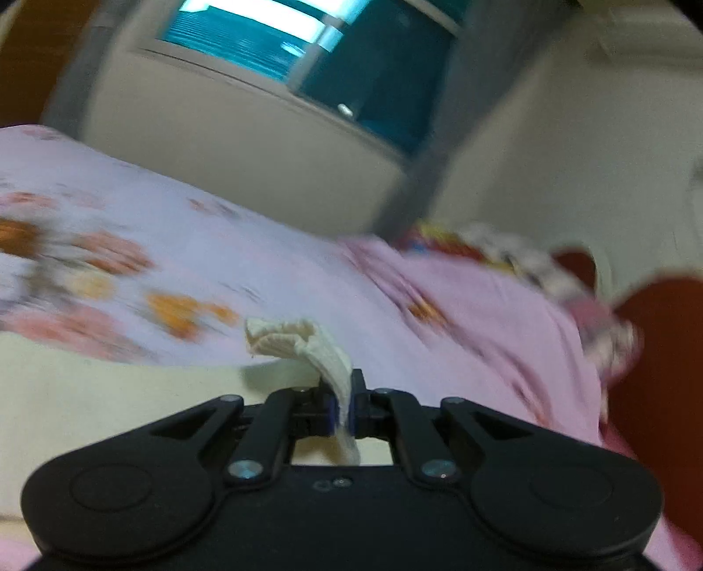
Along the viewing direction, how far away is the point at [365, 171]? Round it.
It's 1.55 meters away.
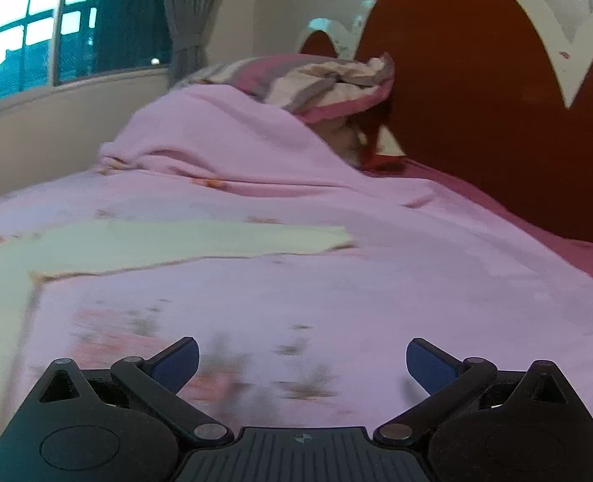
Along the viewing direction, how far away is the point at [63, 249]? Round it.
It's 0.33 meters away.
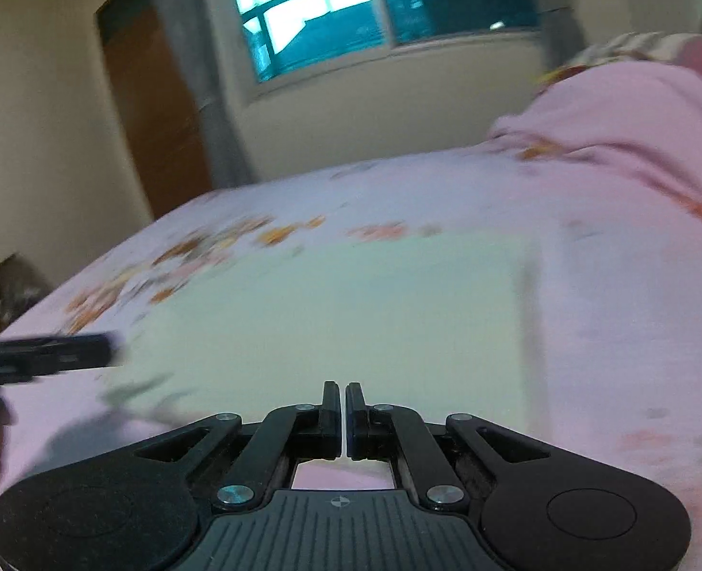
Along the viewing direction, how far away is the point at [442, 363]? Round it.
It's 0.23 meters away.
